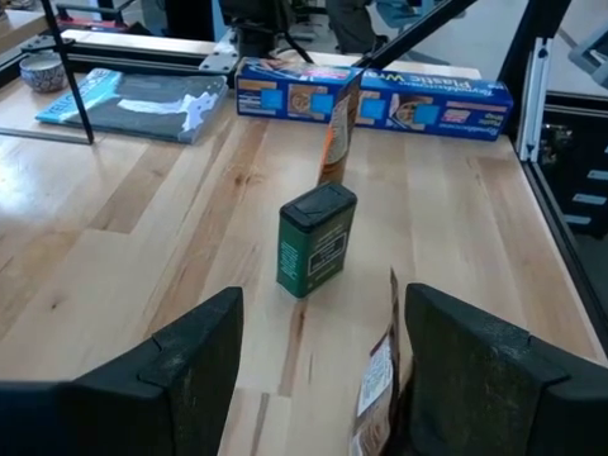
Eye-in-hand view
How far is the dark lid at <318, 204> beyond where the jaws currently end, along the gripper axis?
19.5 centimeters
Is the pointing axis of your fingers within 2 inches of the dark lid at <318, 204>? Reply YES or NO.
YES
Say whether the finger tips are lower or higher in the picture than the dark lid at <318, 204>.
lower
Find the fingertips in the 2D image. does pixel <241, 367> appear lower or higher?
lower
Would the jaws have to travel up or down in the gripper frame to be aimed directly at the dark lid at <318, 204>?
down
